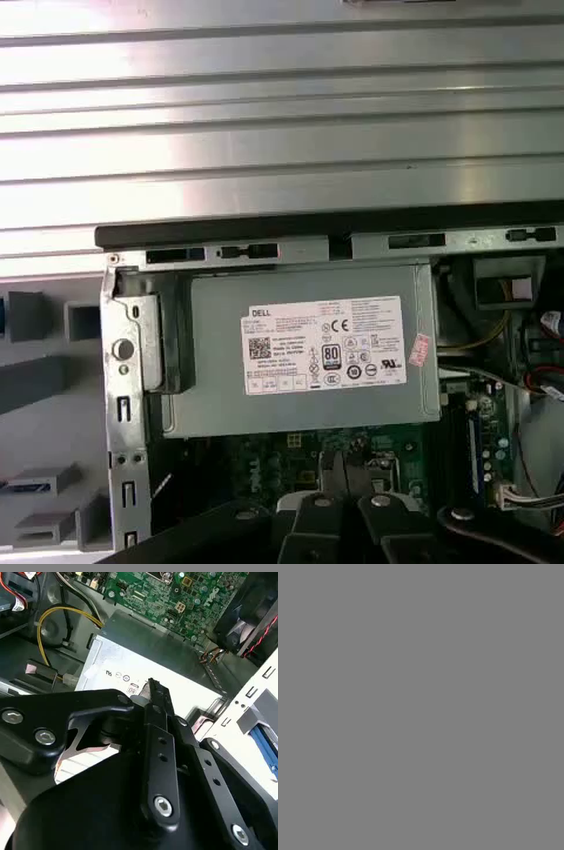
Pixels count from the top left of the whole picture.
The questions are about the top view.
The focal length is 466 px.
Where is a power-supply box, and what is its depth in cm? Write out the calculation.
Position in the image: (303, 353)
Opposite edges: (194, 354), (434, 339)
Apparent span = sqrt((434 - 194)^2 + (354 - 339)^2) = 240 px
Physical span: about 11.5 cm
Depth = focal length * physical span / apparent span = 466 * 11.5 / 240 = 22.3 cm
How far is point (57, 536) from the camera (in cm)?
34.3
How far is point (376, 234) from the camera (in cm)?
21.5
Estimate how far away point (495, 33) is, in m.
0.391
